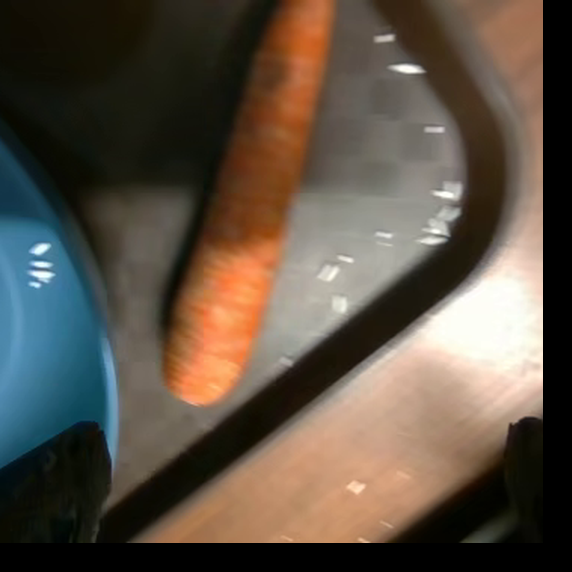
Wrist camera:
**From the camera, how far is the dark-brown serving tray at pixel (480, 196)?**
158 mm

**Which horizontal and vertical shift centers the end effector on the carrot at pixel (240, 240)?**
17 mm left, 18 mm up

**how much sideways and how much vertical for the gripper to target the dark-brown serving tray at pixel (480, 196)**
58 mm right, 25 mm up

